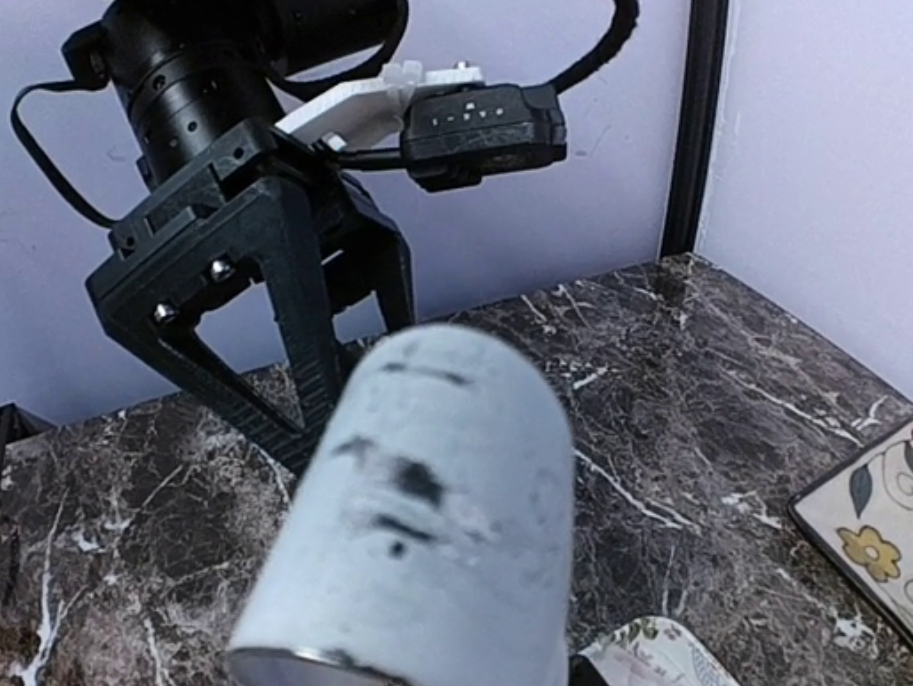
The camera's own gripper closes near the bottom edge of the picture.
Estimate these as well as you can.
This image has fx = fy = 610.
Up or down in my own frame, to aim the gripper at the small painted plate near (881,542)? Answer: down
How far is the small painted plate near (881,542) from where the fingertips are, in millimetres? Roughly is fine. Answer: 355 mm
